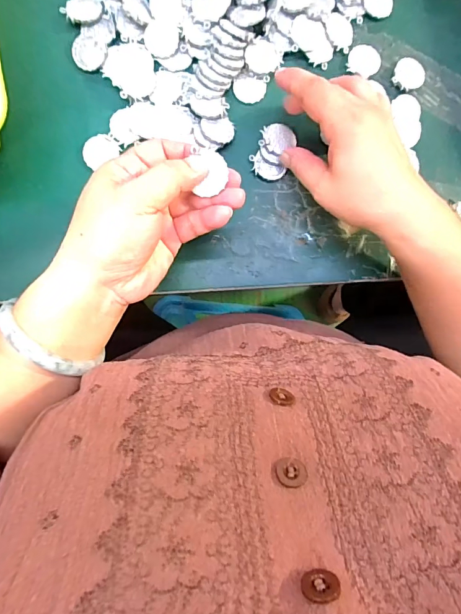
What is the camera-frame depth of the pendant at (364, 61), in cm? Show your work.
Edges: (346, 63), (381, 63)
Actual size across the line of sight: about 3.0 cm
Size in the image = 381 - 346 = 35 px
Focal length: about 380 px
Distance from the camera = focal length * actual size / size in the image = 380 * 3.0 / 35 = 32.6 cm
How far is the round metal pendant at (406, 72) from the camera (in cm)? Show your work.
Edges: (408, 57), (408, 91)
Actual size across the line of sight: about 3.0 cm
Size in the image = 91 - 57 = 34 px
Distance from the camera = focal length * actual size / size in the image = 380 * 3.0 / 34 = 33.5 cm
